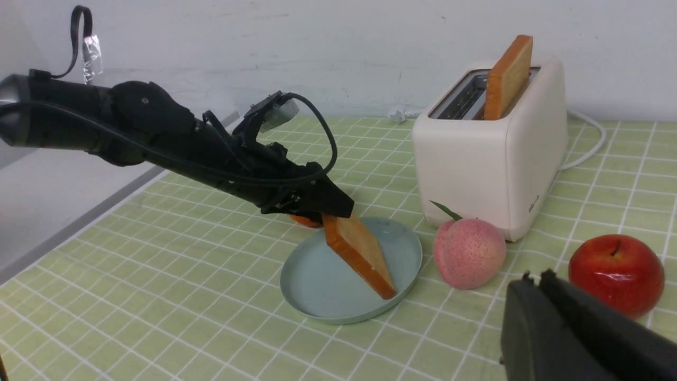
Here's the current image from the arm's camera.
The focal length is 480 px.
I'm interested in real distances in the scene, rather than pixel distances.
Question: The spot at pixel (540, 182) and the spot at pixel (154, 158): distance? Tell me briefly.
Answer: Roughly 44.4 cm.

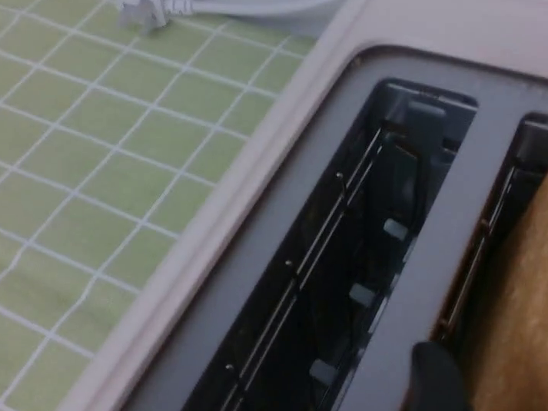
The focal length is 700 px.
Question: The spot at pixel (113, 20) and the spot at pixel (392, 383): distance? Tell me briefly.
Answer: Roughly 44.7 cm.

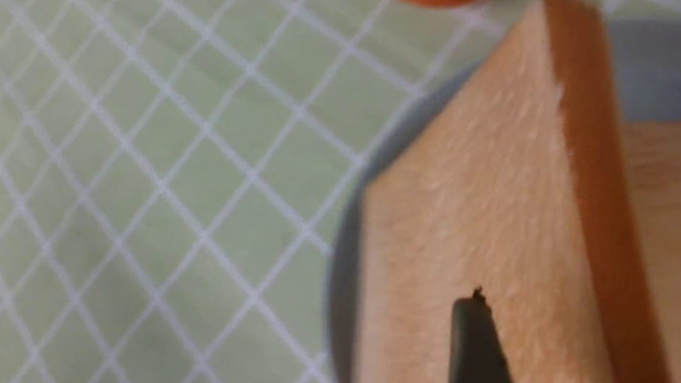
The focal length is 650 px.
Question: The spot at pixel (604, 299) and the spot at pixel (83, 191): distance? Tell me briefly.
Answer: Roughly 35.4 cm.

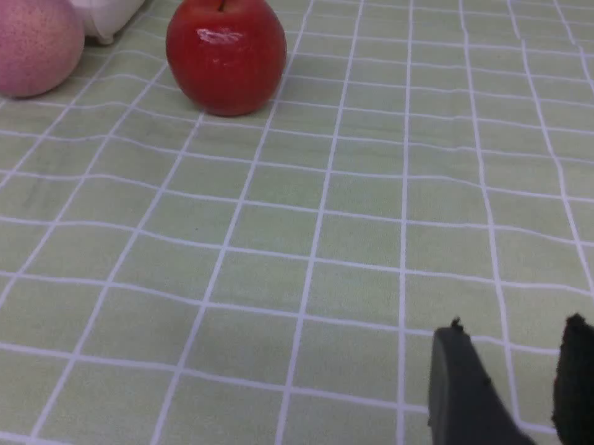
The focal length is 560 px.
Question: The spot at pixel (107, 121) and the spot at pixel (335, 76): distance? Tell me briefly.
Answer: Roughly 17.7 cm.

